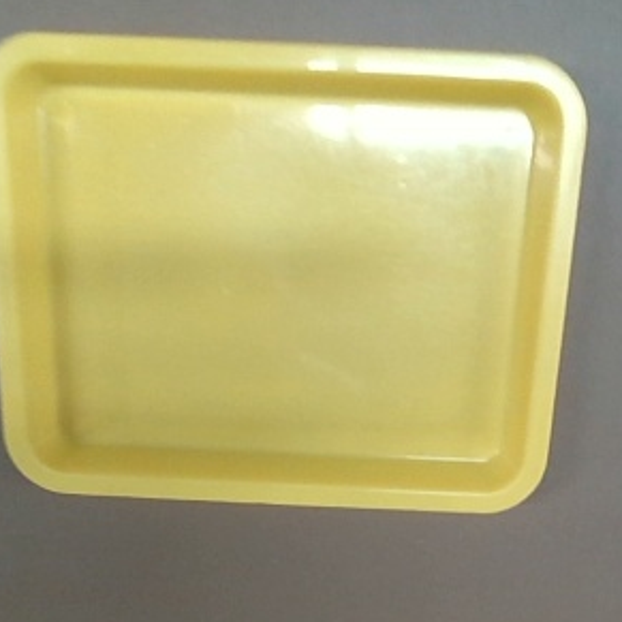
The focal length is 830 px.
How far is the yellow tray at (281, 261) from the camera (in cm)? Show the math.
Physical size ≈ 26.0 cm
Edges: (263, 500), (284, 45)
Size in pixels = √((284 − 263)² + (500 − 45)²) = 455 px
Depth = focal length × physical size ÷ size in pixels = 830 × 26.0 ÷ 455 = 47.4 cm
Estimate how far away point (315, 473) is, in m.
0.521
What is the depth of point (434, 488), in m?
0.515
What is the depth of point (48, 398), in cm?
51.7
